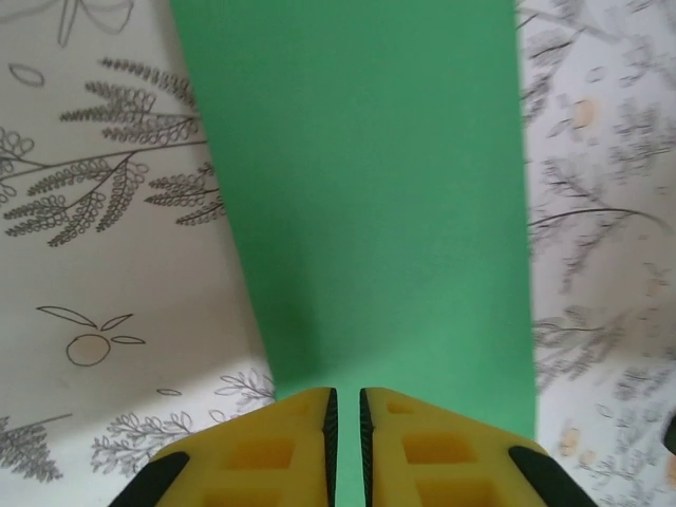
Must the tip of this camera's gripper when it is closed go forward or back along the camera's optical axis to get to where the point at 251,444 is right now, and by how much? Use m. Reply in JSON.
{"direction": "back", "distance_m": 0.023}

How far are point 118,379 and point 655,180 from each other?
197mm

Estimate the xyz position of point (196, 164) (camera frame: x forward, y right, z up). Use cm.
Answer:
(9.4, -3.3, 2.1)

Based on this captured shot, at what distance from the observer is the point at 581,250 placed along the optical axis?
0.500ft

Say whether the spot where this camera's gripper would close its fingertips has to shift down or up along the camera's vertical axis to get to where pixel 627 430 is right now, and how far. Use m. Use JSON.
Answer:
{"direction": "down", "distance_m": 0.049}

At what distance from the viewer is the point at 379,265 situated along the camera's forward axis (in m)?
0.119

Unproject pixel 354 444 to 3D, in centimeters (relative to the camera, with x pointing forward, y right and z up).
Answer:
(13.0, 0.4, -6.0)

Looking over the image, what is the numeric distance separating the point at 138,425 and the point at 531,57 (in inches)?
5.94

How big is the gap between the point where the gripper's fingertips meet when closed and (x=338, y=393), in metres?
0.030

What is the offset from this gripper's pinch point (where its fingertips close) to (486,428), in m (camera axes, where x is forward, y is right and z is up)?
(-0.024, 0.023, 0.005)

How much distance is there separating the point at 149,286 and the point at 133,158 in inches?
1.14

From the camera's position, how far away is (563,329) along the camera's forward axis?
158 millimetres

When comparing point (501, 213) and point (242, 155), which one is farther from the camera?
point (501, 213)

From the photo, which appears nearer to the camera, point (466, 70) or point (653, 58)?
point (466, 70)

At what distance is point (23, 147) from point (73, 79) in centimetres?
1.7

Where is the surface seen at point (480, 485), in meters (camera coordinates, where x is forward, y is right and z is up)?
(0.057, 0.019, -0.032)

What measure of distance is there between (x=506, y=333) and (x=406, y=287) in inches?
1.90

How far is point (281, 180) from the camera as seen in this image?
10.2 centimetres

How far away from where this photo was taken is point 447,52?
0.369ft

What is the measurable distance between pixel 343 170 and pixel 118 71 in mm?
55

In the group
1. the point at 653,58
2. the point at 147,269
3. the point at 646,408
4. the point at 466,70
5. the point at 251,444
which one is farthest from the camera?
the point at 646,408

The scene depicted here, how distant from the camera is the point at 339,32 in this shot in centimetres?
10.0

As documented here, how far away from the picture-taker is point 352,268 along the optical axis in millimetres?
116

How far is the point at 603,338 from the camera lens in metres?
0.170

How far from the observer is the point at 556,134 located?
0.135m

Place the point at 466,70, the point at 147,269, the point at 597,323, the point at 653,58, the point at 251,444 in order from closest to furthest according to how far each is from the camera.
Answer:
the point at 251,444, the point at 147,269, the point at 466,70, the point at 653,58, the point at 597,323

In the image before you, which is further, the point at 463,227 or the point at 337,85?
the point at 463,227
